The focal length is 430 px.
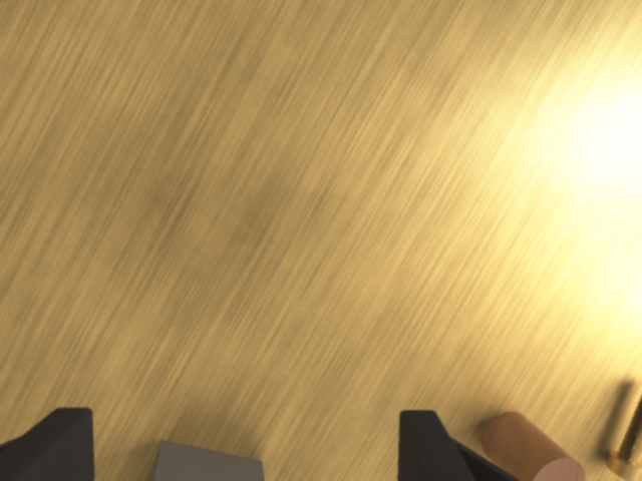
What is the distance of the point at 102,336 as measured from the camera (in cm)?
18.1

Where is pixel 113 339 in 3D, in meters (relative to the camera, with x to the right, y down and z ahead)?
(-0.087, 0.041, 0.182)

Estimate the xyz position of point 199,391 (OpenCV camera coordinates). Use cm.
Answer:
(-5.5, 6.8, 19.5)

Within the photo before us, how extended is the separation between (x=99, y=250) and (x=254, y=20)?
4.32 inches

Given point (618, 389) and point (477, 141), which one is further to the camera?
point (618, 389)

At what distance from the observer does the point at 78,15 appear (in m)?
0.157

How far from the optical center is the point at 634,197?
0.749ft

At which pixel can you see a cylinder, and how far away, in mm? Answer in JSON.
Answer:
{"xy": [528, 451], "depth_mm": 210}

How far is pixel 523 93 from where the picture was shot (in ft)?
0.663

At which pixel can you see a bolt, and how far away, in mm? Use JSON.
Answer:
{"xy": [629, 450], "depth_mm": 250}

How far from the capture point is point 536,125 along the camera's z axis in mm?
207

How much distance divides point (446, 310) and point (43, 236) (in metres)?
0.180

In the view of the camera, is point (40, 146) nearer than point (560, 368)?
Yes

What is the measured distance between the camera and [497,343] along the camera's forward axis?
0.743 ft

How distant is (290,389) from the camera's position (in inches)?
8.07

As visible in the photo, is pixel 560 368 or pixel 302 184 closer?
pixel 302 184

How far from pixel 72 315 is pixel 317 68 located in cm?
14.2

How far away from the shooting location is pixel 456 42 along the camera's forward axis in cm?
19.0

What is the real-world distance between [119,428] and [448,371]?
0.158 meters
